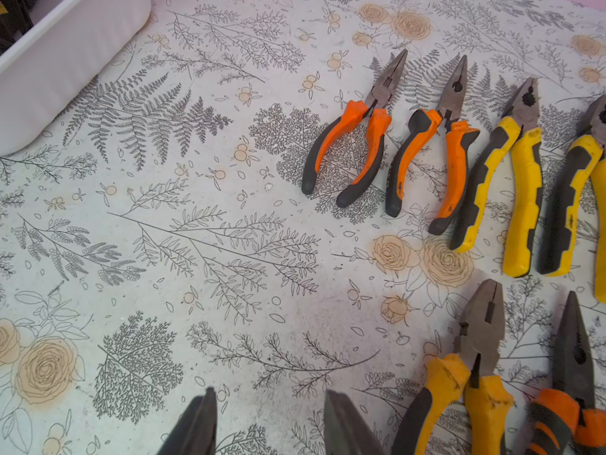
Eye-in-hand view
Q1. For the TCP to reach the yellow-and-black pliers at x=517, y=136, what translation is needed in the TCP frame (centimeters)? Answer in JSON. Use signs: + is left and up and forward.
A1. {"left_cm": -20.2, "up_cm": 5.0, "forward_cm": 19.5}

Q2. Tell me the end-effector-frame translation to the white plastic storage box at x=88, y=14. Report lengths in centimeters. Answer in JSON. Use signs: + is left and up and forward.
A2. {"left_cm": 14.7, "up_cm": 13.3, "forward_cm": 23.6}

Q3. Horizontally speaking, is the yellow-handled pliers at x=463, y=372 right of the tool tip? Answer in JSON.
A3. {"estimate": true}

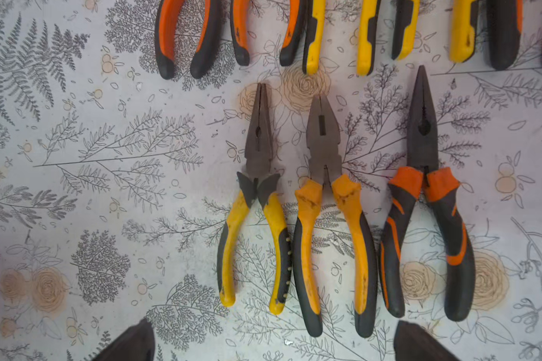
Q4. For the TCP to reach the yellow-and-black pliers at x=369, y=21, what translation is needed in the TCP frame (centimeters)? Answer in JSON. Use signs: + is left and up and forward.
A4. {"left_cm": -6.8, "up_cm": 10.8, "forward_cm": 15.0}

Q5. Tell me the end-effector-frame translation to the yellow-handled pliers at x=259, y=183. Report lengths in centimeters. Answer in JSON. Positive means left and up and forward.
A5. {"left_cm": 1.0, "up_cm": 0.6, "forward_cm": 12.0}

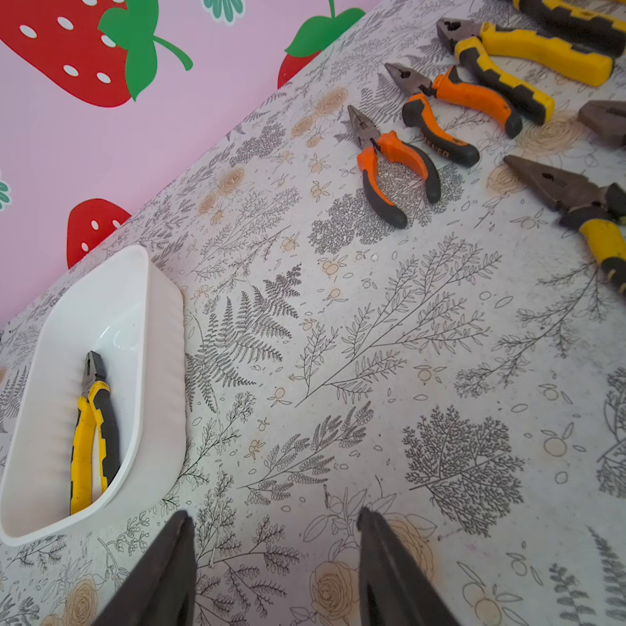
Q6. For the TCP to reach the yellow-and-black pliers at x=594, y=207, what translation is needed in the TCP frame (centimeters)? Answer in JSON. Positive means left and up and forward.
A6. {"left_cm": -17.7, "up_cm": 5.4, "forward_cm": 14.5}

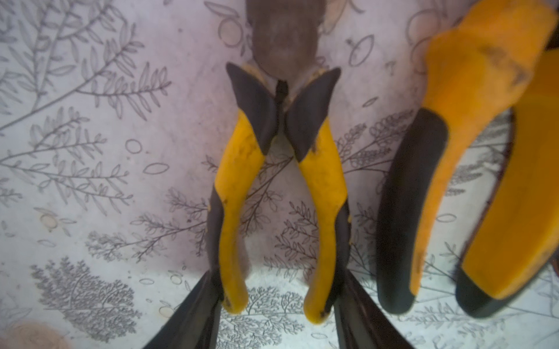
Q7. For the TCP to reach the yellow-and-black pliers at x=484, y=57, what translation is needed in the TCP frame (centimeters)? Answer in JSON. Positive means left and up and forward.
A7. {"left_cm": -5.0, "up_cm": 9.0, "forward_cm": -0.9}

